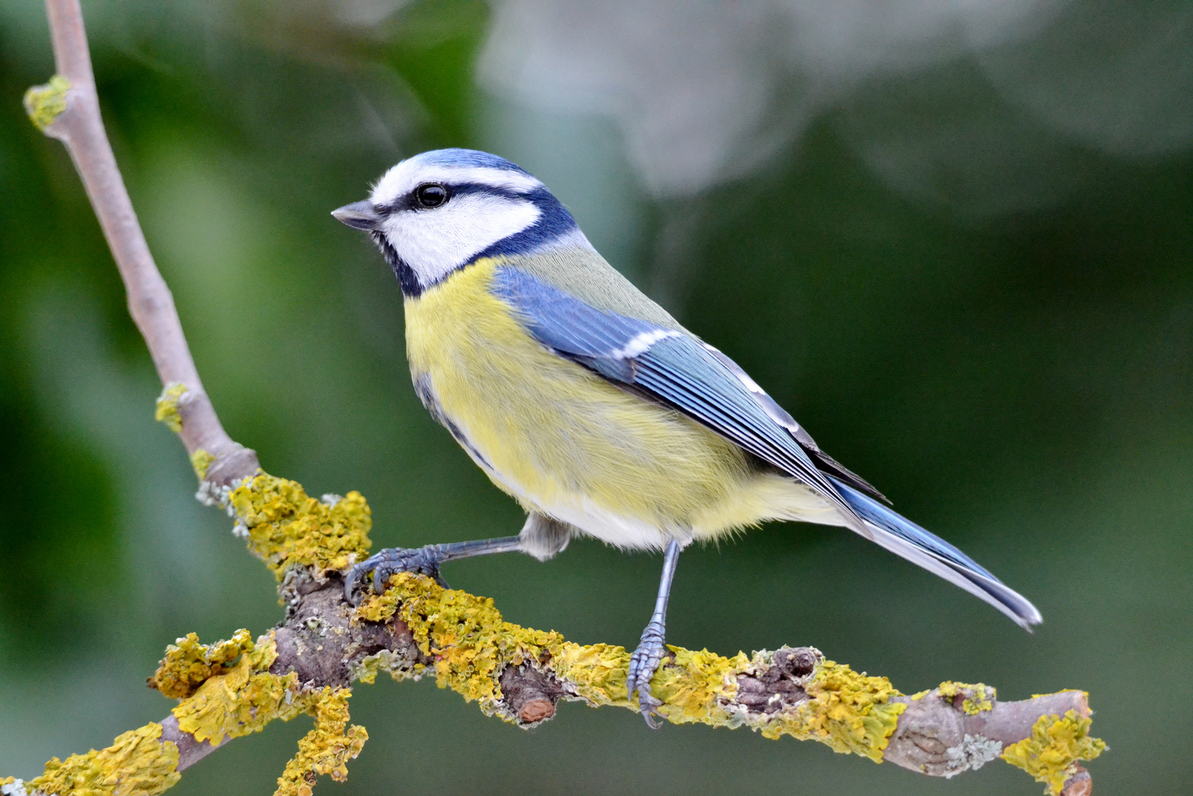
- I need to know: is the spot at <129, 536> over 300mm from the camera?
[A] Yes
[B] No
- B
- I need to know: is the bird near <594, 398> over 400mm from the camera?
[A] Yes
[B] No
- B
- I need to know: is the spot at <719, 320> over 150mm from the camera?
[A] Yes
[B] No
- A
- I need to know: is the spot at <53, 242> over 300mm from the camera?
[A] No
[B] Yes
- A
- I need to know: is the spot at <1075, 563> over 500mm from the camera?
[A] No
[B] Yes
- A
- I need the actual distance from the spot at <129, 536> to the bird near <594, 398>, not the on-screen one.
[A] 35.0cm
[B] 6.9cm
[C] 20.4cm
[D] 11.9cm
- B
